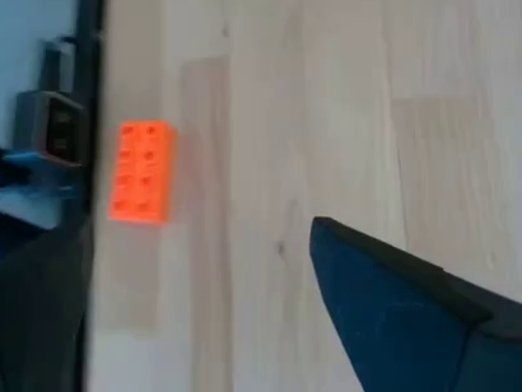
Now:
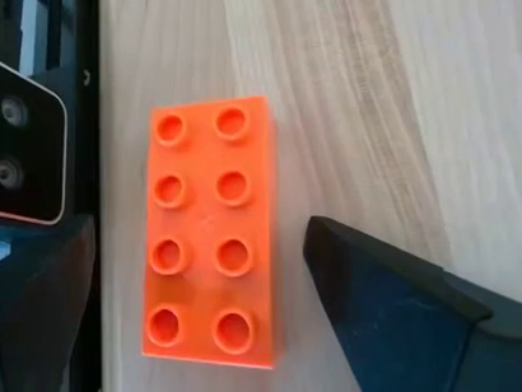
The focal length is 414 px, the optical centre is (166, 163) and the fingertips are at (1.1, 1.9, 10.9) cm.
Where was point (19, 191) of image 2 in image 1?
[66, 149]
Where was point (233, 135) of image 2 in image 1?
[152, 136]
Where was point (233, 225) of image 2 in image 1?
[148, 171]
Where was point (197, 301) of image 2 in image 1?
[132, 197]
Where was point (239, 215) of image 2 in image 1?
[151, 168]
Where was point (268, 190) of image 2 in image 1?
[163, 159]
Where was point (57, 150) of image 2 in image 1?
[80, 132]
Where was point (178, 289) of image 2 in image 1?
[125, 193]
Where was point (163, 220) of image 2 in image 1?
[122, 167]
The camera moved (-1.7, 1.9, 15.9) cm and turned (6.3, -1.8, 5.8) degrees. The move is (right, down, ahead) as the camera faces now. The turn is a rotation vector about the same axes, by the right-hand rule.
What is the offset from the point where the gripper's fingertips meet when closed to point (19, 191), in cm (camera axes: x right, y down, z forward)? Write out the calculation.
Same point in image 1: (66, 149)
Lens distortion: small
Corrected for the turn = (66, 149) rotated by (-6.3, 1.8, -5.8) degrees = (81, 204)
Disparity in x = 81 - 19 = 62 px
Pixels from centre = 81 - 166 = -85 px
Depth = (focal length · move right - pixels from centre · move ahead) / disparity = (414 · (-1.7) - (-85) · 15.9) / 62 = (-703.8 - (-1351.5)) / 62 = 647.7 / 62 = 10.4 cm
Right of the camera = (x - centre x) · depth / focal length = (19 - 166) · 10.4 / 414 = -3.7 cm
Down from the camera = (y - centre y) · depth / focal length = (191 - 163) · 10.4 / 414 = 0.7 cm
From the fingertips = (right, down, depth) - fingertips = (-3.7, 0.7, 10.4) - (1.1, 1.9, 10.9) = (-4.8, -1.2, -0.5) cm
Between the fingers? maybe
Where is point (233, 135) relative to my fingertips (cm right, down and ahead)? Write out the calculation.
Same point in image 1: (152, 136)
Lens distortion: small
Corrected for the turn = (152, 136) rotated by (-6.3, 1.8, -5.8) degrees = (165, 182)
Disparity in x = 165 - 233 = -68 px
Pixels from centre = 165 - 166 = -1 px
Depth = (focal length · move right - pixels from centre · move ahead) / disparity = (414 · (-1.7) - (-1) · 15.9) / (-68) = (-703.8 - (-15.9)) / (-68) = -687.9 / (-68) = 10.1 cm
Right of the camera = (x - centre x) · depth / focal length = (233 - 166) · 10.1 / 414 = 1.6 cm
Down from the camera = (y - centre y) · depth / focal length = (135 - 163) · 10.1 / 414 = -0.7 cm
From the fingertips = (right, down, depth) - fingertips = (1.6, -0.7, 10.1) - (1.1, 1.9, 10.9) = (0.5, -2.6, -0.8) cm
Between the fingers? no
